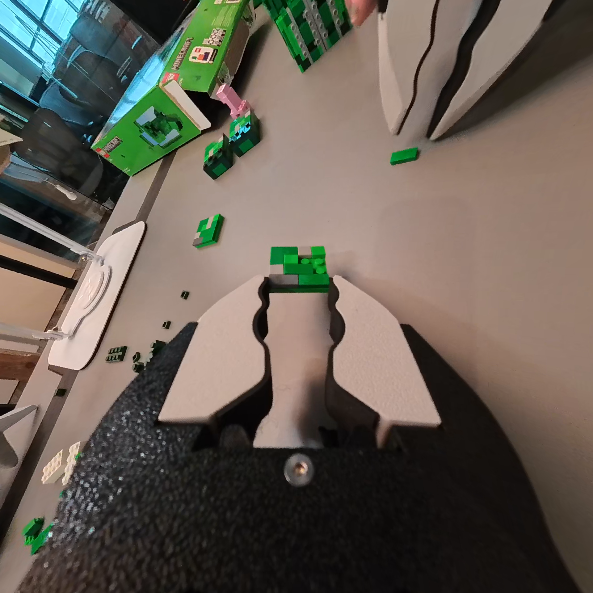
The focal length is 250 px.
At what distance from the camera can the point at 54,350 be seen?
384mm

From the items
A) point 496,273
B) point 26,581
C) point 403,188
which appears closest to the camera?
point 26,581

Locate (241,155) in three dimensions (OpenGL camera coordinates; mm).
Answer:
(-64, 167, -293)

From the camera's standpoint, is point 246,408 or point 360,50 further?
point 360,50

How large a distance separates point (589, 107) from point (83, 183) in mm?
3355

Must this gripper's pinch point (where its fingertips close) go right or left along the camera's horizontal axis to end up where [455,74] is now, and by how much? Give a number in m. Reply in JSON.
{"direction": "right", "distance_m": 0.084}

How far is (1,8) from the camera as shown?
11.472ft

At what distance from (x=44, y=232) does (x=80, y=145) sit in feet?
10.172

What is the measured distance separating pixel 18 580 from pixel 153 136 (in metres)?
0.559

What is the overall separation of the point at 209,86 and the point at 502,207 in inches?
15.05

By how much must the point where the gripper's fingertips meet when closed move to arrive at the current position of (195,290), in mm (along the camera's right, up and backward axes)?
(-99, -3, -99)

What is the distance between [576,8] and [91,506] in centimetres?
29.3

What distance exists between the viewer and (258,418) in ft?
0.246

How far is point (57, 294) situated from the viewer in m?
2.912

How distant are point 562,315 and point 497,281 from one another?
2.4 centimetres

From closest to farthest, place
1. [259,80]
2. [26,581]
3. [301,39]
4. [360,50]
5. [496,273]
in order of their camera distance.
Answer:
[26,581] → [496,273] → [360,50] → [301,39] → [259,80]

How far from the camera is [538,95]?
0.132m

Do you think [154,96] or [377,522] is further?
[154,96]

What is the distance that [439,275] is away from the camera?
126mm

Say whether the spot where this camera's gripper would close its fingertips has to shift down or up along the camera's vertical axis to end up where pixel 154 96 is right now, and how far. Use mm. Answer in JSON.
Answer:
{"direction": "up", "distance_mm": 274}

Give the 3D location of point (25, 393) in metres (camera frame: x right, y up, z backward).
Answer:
(-0.430, -0.154, -0.395)

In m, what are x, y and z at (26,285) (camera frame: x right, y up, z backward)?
(-2.926, 0.119, -2.695)

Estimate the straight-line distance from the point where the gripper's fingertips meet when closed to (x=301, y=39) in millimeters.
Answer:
288

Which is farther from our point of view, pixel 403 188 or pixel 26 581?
pixel 403 188

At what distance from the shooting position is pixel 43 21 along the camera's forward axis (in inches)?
141.26

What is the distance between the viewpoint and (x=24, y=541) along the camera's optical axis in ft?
0.771

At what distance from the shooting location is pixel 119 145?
458 millimetres
